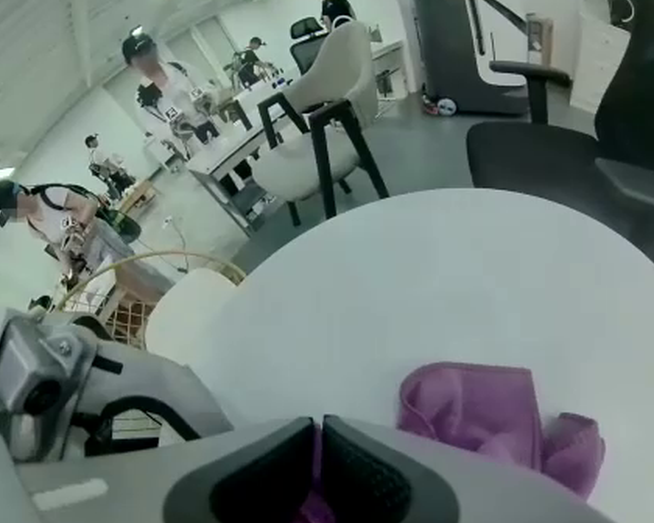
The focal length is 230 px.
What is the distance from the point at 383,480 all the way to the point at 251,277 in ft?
0.750

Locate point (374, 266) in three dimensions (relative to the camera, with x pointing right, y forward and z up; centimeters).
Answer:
(4.2, 20.7, -0.4)

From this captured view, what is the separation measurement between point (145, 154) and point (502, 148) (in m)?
5.742

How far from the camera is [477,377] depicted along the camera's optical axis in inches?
5.11

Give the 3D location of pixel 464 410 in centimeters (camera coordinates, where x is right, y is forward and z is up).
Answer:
(9.2, 12.2, -9.3)

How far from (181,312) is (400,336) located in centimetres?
60.3

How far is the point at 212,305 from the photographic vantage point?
0.540 metres

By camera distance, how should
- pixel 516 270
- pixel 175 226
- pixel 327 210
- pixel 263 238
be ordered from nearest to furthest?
pixel 516 270 → pixel 327 210 → pixel 263 238 → pixel 175 226

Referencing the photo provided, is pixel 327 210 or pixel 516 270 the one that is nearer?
pixel 516 270

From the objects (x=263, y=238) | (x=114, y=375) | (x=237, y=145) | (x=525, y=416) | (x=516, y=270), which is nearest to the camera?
(x=114, y=375)

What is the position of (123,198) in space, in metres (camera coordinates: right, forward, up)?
(-3.684, 3.557, 1.308)

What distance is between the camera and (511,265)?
0.159 metres

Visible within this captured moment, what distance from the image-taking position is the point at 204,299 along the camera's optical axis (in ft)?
1.839

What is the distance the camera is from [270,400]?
6.84 inches

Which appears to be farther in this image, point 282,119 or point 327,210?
point 282,119

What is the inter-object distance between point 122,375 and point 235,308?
0.153 metres

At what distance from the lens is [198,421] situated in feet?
0.322

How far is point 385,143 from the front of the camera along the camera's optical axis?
62.40 inches

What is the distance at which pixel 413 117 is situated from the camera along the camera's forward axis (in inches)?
66.65

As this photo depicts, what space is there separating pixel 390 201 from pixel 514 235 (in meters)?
0.121

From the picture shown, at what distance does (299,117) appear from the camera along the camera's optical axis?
1012 millimetres

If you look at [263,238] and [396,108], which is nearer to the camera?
[263,238]

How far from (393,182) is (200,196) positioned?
2443 mm
